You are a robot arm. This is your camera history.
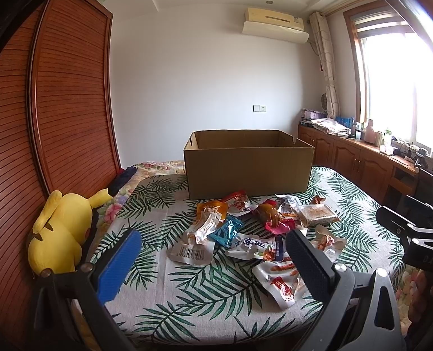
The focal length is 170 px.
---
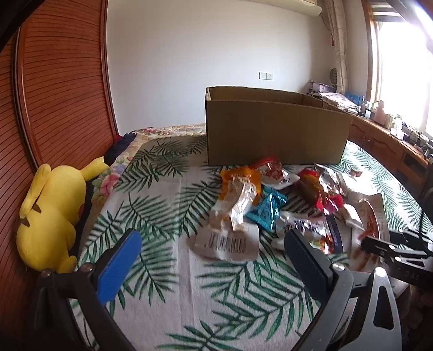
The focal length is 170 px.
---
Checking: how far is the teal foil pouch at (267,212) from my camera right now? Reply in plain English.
Approximately 0.21 metres.

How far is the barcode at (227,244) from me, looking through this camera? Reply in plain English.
Roughly 0.17 metres.

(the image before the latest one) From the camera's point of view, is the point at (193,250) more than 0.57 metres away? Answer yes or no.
No

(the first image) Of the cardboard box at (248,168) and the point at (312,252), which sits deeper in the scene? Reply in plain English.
The cardboard box at (248,168) sits farther back.

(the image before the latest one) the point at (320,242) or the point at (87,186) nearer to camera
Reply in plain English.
The point at (320,242), I think.

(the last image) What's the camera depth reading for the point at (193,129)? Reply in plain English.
It's about 1.25 metres away.

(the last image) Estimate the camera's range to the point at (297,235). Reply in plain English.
Looks like 0.09 metres.

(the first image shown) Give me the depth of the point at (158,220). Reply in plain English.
0.33 metres.

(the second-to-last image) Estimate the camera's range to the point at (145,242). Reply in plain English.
Roughly 0.27 metres.

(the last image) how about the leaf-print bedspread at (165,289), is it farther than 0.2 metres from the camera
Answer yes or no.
No

